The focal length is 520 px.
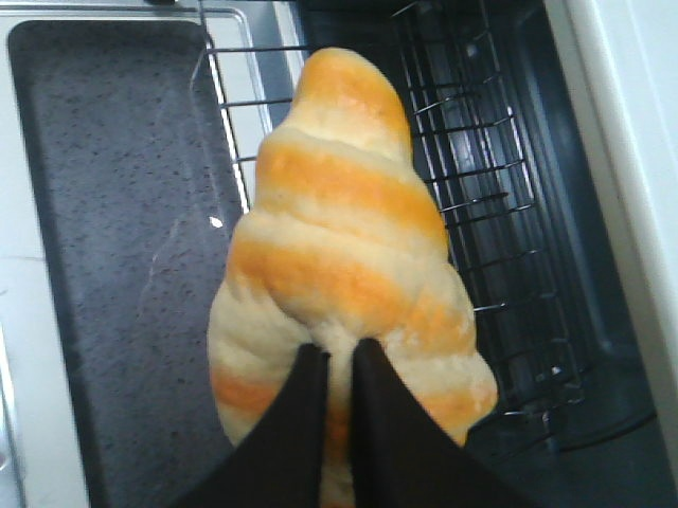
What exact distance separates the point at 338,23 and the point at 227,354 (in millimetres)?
237

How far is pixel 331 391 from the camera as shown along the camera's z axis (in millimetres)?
106

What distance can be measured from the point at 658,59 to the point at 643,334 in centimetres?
7.1

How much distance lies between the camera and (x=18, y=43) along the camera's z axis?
0.238 meters

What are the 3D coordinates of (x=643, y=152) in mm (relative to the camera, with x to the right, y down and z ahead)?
(73, -22, 127)

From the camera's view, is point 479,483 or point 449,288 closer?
point 479,483

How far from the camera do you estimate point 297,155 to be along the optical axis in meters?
0.120

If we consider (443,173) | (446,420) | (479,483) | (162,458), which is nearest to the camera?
(479,483)

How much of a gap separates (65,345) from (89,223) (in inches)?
2.22

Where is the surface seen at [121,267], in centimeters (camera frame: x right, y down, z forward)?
(-10.6, 1.2, 24.9)

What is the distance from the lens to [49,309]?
0.686ft

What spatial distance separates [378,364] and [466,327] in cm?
3.2

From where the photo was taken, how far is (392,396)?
0.089 metres

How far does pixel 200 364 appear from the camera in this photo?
25.9 centimetres

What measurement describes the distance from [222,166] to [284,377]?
194 millimetres

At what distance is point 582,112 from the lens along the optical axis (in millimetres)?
137

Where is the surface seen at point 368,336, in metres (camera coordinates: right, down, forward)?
(0.005, 0.020, 0.111)

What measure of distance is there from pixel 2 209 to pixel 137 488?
133mm

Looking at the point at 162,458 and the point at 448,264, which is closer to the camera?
the point at 448,264

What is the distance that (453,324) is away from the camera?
120 millimetres

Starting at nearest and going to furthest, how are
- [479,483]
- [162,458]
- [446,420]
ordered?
[479,483], [446,420], [162,458]

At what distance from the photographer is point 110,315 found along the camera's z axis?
0.798 feet

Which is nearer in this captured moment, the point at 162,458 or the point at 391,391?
the point at 391,391
